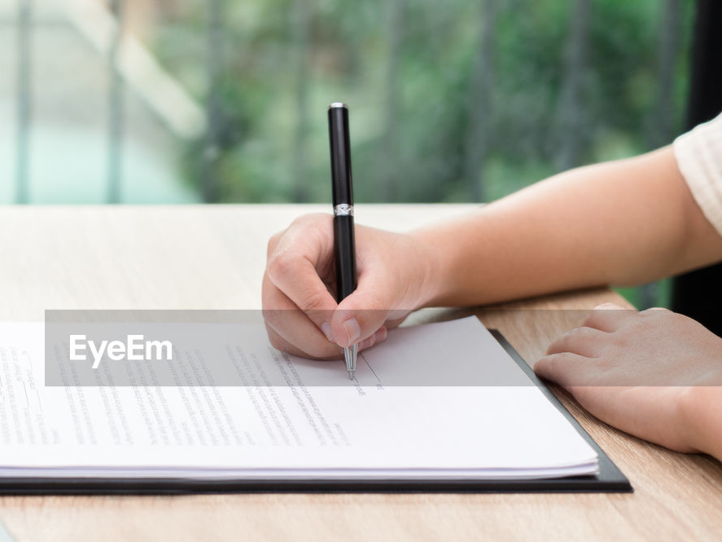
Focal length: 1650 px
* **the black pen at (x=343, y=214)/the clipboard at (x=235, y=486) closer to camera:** the clipboard
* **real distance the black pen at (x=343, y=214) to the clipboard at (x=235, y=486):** 18 centimeters
